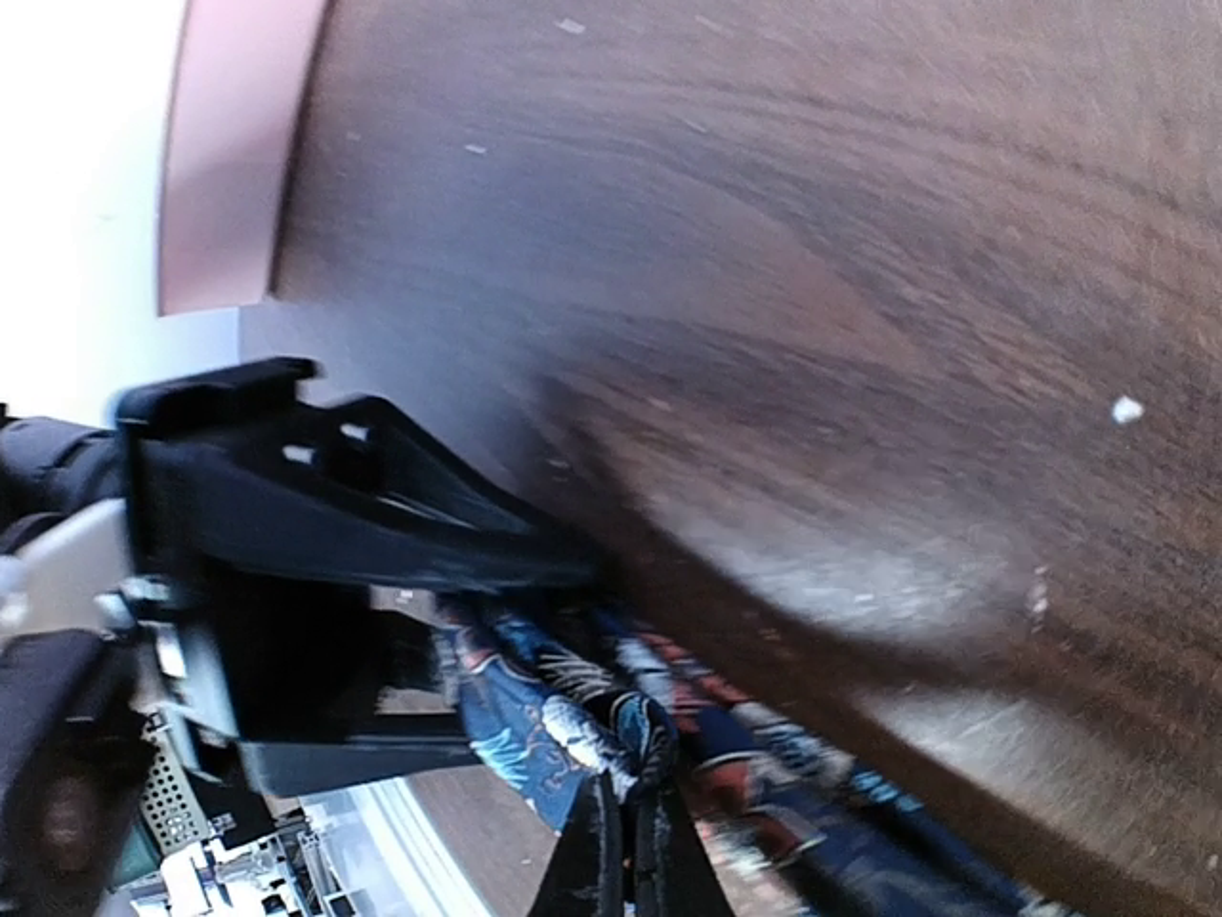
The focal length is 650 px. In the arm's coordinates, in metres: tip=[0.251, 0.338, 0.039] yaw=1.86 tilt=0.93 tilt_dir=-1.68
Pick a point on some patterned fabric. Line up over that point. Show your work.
Patterned fabric: pixel (569, 692)
Going straight down, the gripper lands at: (745, 742)
Gap right in the image ≈ -0.017 m
Gap up in the image ≈ 0.014 m
Image right, in the arm's axes = (cos(yaw), sin(yaw)) = (cos(1.86), sin(1.86)) = (-0.285, 0.958)
Image up, in the arm's axes = (-sin(yaw), cos(yaw)) = (-0.958, -0.285)
Move = gap right · image right + gap up · image up = -0.017 · (-0.285, 0.958) + 0.014 · (-0.958, -0.285) = (-0.009, -0.020) m
New position = tip + move = (0.251, 0.338) + (-0.009, -0.020) = (0.242, 0.318) m
Distance to move = √((-0.009)² + (-0.020)²) = 0.022 m
Lined up before the move (within 0.02 m)? 0.022 ≥ 0.02, so no
